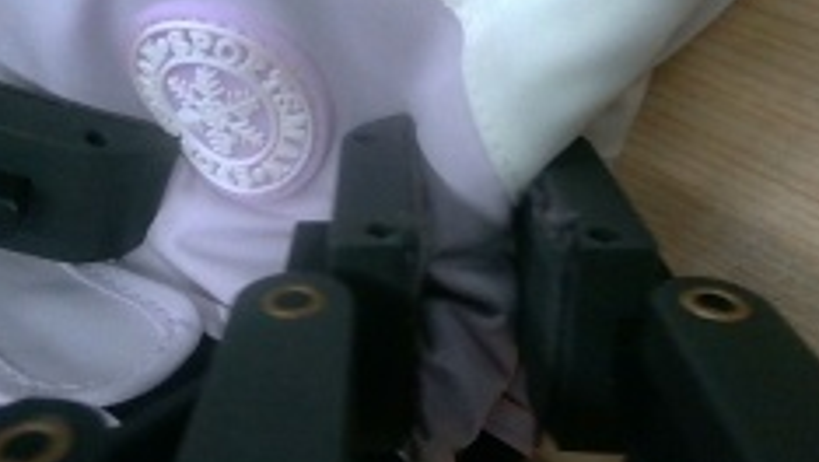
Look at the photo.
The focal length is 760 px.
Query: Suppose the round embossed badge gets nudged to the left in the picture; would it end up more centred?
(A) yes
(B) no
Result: (B)
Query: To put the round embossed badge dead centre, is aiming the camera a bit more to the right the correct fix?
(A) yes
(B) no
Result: (B)
